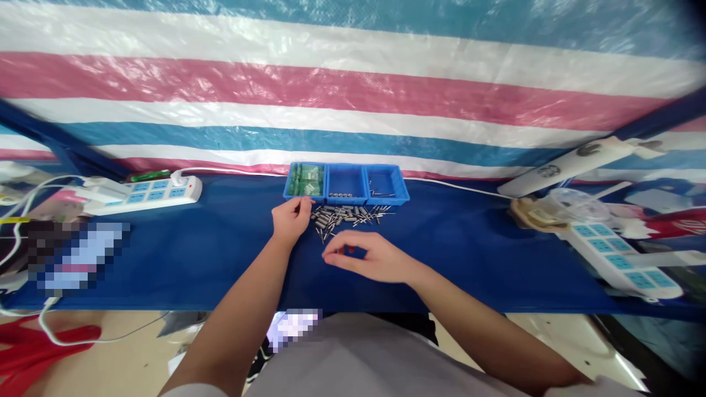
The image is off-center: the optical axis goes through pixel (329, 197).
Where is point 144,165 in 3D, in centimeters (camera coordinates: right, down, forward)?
(-51.1, -11.6, 47.9)

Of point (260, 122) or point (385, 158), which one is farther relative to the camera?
point (385, 158)

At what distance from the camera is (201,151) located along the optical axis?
42.7 centimetres

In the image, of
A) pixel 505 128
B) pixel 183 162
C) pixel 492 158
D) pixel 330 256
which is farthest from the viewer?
pixel 183 162

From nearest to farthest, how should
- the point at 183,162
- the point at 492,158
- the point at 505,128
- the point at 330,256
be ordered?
the point at 330,256, the point at 505,128, the point at 492,158, the point at 183,162

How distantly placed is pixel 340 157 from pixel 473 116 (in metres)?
0.290

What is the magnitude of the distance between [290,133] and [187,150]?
0.879 feet

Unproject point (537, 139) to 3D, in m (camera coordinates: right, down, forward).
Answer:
(0.431, -0.158, 0.362)

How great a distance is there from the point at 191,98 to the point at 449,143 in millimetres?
530

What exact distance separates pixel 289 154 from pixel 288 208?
0.703ft

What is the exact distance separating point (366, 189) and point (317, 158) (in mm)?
174

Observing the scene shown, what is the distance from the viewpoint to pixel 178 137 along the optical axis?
386 mm

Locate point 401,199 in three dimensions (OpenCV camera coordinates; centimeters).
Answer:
(16.9, 0.8, 41.2)

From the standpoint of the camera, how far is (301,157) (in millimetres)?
461

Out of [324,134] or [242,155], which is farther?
[242,155]

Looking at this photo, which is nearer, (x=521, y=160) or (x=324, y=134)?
(x=324, y=134)

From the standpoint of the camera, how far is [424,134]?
1.249 feet

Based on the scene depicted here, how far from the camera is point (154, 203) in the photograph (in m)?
0.402

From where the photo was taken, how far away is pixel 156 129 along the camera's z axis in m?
0.369

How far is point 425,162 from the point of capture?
1.553ft

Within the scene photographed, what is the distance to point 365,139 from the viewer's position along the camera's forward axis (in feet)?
1.335

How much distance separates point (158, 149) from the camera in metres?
0.439

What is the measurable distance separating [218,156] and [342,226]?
38.5 cm
